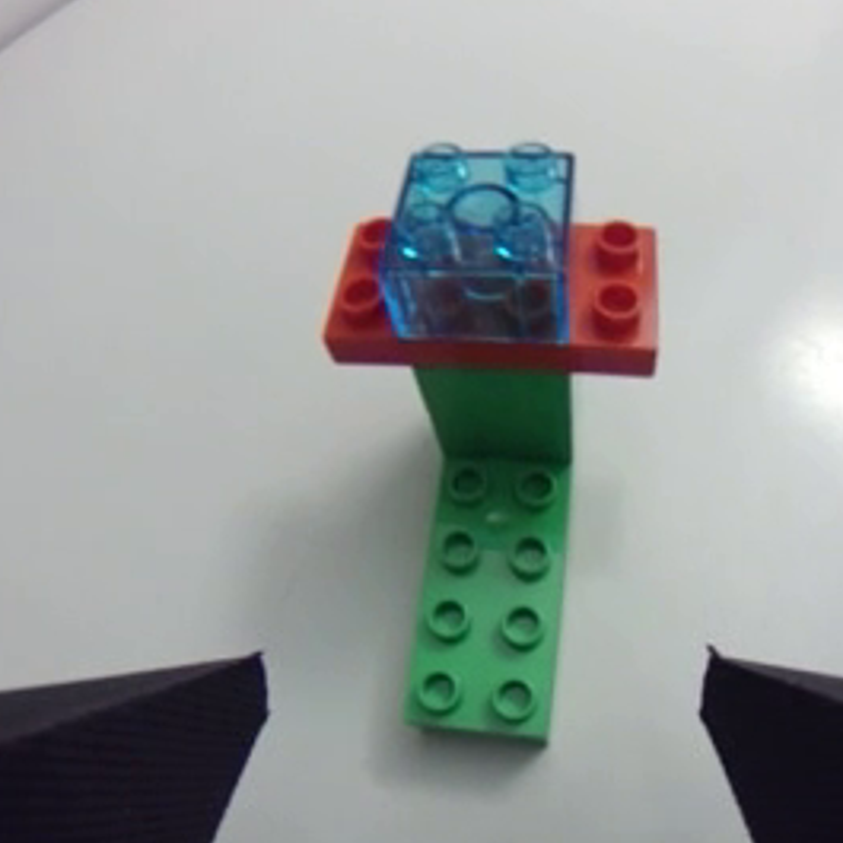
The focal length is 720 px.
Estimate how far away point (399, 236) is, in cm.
11.8
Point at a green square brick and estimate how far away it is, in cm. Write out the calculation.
Location: (488, 625)
Endpoints: (474, 732), (506, 460)
Apparent size = sqrt((506 - 474)**2 + (732 - 460)**2) = 274 px
Actual size ~ 6.3 cm
Distance = focal length * actual size / apparent size = 720 * 6.3 / 274 = 16.6 cm
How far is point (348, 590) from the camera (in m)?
0.184
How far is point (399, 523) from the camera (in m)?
0.190
